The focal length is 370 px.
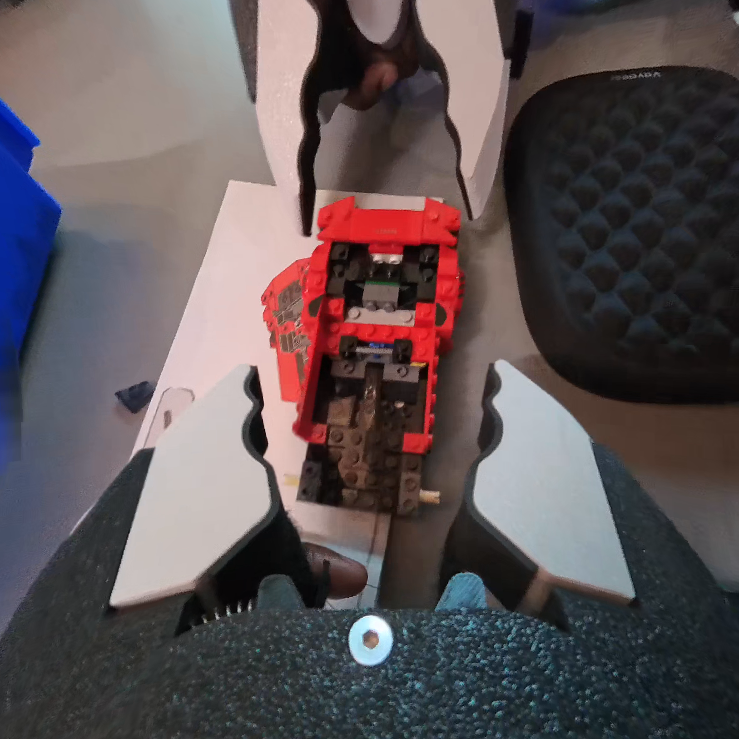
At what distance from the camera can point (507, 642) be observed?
0.155 ft

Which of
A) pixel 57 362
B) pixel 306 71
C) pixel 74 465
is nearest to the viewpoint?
pixel 306 71

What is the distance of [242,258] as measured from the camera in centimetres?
21.0

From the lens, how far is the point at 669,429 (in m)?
0.155

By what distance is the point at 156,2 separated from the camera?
0.306 meters

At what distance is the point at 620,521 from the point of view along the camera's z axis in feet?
0.222

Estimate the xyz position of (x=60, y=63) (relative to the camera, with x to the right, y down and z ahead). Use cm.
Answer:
(-23.5, -23.1, 29.1)

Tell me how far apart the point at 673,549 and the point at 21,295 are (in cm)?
28.3

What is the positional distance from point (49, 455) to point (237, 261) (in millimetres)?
136

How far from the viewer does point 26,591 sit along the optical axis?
0.518ft

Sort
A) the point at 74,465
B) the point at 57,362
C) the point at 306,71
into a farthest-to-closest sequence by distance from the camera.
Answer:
1. the point at 57,362
2. the point at 74,465
3. the point at 306,71

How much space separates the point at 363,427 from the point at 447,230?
93 mm

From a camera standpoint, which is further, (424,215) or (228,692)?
(424,215)

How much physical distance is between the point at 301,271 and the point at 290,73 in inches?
3.23

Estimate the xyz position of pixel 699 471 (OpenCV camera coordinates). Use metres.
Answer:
(0.136, 0.042, 0.148)

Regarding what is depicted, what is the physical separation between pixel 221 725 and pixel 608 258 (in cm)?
19.8

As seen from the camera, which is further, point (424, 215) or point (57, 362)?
point (57, 362)

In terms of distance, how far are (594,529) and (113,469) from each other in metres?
0.197

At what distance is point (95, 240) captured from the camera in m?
0.226

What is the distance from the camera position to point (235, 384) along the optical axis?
4.41 inches

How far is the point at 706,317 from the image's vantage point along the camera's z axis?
0.497ft

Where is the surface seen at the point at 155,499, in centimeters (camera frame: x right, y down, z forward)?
(-4.4, 2.7, 7.4)

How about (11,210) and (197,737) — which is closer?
(197,737)
